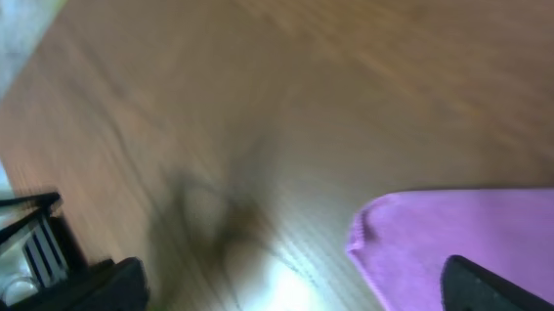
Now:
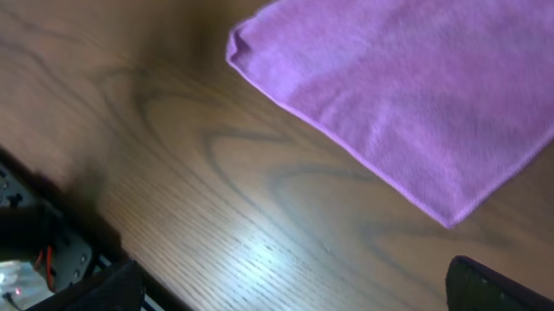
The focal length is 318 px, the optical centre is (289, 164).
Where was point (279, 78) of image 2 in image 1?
[410, 296]
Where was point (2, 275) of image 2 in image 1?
out of view
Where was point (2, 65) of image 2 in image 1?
[81, 122]
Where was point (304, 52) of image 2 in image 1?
hidden
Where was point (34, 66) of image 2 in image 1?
[112, 138]
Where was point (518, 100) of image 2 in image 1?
out of view
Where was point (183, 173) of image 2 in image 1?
out of view
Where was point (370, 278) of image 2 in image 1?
out of view
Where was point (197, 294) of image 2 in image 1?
out of view
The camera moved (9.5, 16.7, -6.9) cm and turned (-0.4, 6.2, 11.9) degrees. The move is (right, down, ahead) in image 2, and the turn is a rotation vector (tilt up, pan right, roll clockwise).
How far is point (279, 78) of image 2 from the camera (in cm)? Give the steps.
Same point in image 1: (410, 296)
Lens distortion: small
Corrected for the turn = (410, 296) rotated by (0.4, -6.2, -11.9) degrees = (395, 265)
Parallax in y = 265 - 78 = 187 px
Pixels from centre = 265 - 164 = 101 px
Depth = (focal length · move down - pixels from centre · move ahead) / parallax = (318 · 16.7 - 101 · (-6.9)) / 187 = (5310.6 - (-696.9)) / 187 = 6007.5 / 187 = 32.1 cm
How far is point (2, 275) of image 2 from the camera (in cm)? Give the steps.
Same point in image 1: out of view, so can't triangulate
Estimated depth ≈ 34.3 cm
